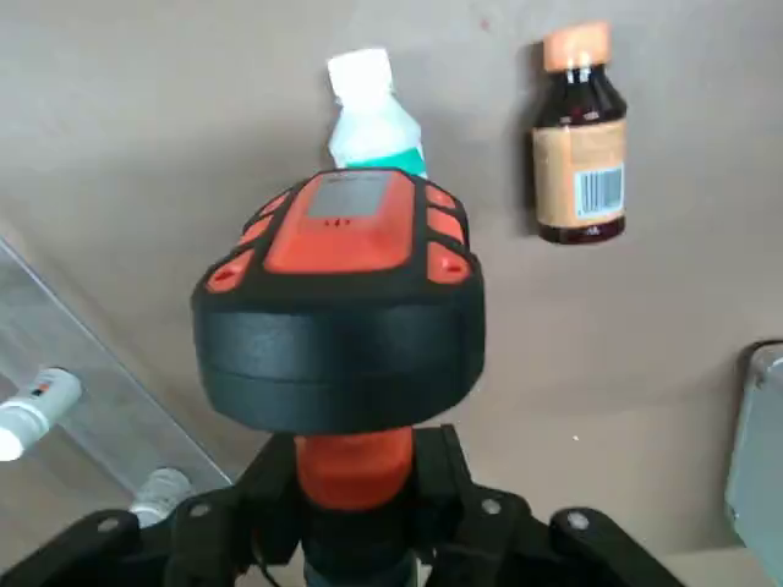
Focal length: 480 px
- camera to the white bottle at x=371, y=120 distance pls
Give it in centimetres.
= 21.9
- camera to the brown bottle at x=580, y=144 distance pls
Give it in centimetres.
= 21.9
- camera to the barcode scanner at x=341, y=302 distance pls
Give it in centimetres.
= 7.7
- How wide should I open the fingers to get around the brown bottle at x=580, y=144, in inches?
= 1.7
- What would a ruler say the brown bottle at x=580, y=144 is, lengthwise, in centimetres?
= 9.9
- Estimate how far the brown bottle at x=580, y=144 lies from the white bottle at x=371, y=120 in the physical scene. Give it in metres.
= 0.098
